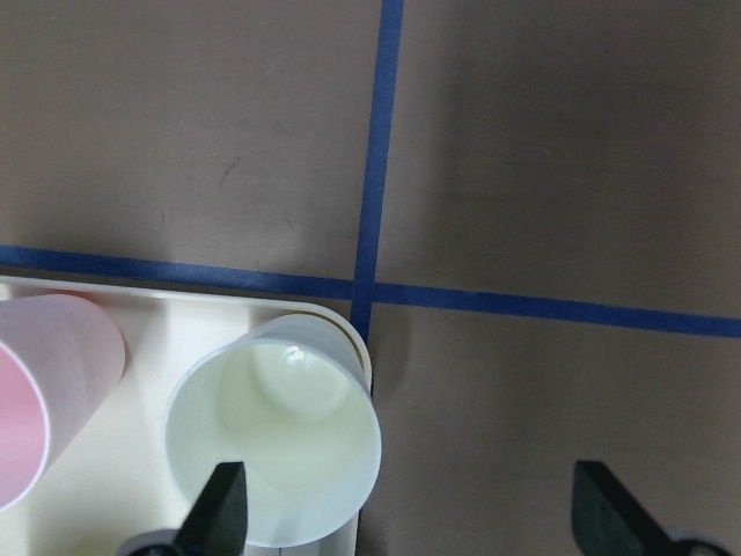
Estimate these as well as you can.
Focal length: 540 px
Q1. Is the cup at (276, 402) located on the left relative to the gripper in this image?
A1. Yes

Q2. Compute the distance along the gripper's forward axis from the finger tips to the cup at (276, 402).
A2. 0.110 meters

